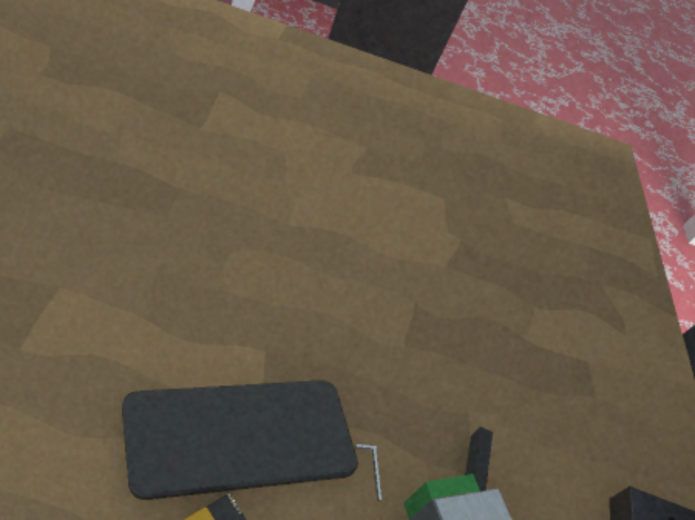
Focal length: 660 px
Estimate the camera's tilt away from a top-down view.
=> 47°.
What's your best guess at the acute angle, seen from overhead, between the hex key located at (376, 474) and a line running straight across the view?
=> 85°.
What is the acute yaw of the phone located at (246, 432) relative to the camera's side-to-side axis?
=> 16°.
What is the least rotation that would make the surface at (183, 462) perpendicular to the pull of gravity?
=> 0°.
